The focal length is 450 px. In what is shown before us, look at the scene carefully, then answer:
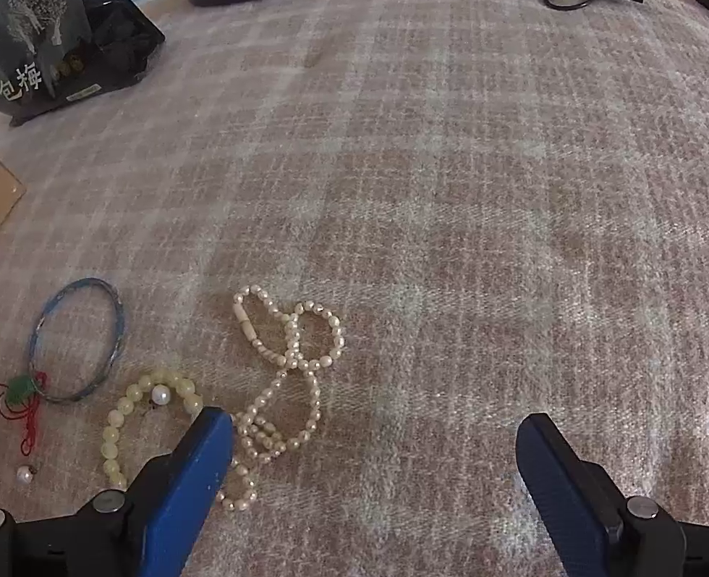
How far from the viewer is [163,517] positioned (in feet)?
0.22

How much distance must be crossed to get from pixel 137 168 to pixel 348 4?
199 millimetres

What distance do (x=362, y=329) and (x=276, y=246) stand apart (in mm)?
57

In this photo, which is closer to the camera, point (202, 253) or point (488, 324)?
point (488, 324)

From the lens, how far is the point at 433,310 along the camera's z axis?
161 millimetres

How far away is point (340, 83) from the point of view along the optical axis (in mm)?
241

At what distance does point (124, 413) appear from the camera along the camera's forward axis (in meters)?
0.17

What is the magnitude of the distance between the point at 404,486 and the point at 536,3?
0.31 m

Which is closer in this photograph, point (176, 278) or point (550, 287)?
point (550, 287)

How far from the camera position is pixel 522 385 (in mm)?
141

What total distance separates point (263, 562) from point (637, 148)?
0.776 ft

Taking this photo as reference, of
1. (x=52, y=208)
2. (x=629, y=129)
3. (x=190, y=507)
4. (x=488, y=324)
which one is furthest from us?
(x=52, y=208)

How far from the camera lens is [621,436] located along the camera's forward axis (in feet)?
0.41

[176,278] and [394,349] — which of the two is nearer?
[394,349]

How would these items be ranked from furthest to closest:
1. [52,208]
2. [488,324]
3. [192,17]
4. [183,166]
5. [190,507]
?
[192,17] → [52,208] → [183,166] → [488,324] → [190,507]

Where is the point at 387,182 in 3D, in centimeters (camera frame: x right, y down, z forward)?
(1.5, -4.8, 19.5)

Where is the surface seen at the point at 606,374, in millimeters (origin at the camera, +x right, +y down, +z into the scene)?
(87, 30, 134)

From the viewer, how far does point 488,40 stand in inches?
9.27

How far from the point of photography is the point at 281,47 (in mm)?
278

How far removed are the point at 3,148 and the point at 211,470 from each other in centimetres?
48.2

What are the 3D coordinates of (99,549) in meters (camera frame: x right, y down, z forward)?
(-0.043, 0.043, 0.055)

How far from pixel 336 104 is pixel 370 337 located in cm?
13.9

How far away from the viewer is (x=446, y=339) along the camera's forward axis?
6.11 inches
